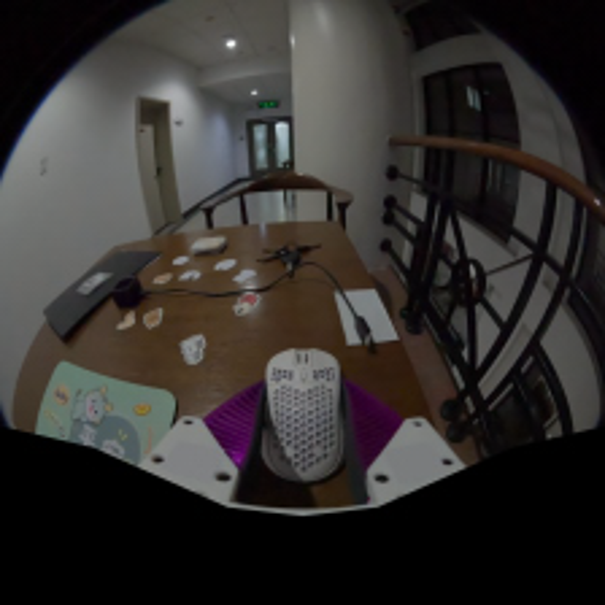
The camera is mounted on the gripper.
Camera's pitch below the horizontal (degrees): 37
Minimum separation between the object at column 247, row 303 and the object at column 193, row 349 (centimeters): 5.4
